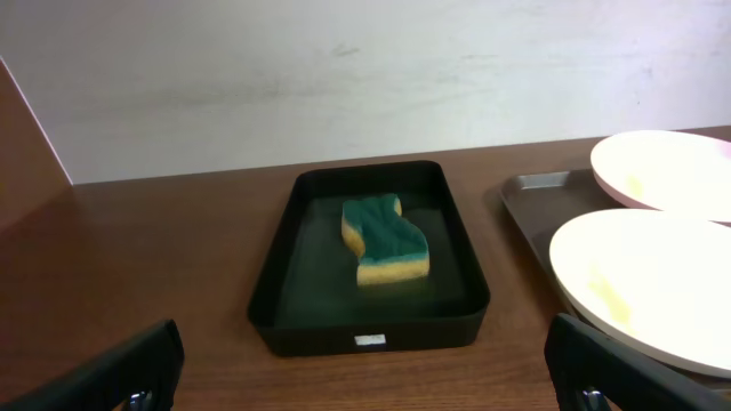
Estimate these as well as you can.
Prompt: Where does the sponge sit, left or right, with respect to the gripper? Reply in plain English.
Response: For the sponge, it's right.

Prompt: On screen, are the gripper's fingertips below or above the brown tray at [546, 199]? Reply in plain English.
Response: The gripper's fingertips appear below the brown tray at [546, 199] in the image.

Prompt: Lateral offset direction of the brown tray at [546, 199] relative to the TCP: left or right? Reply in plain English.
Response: From what I can see, right.

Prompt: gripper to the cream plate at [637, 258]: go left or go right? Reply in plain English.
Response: Looks like right.

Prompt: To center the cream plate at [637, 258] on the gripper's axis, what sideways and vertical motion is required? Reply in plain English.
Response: Shift 25.8 centimeters to the right and 12.6 centimeters down.

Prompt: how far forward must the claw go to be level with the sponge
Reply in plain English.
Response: That'd be 24.1 centimeters.

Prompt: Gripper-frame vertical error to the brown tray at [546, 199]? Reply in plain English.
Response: The up/down offset of the brown tray at [546, 199] from the tool axis, in the end effector's frame, is 12.0 centimeters down.

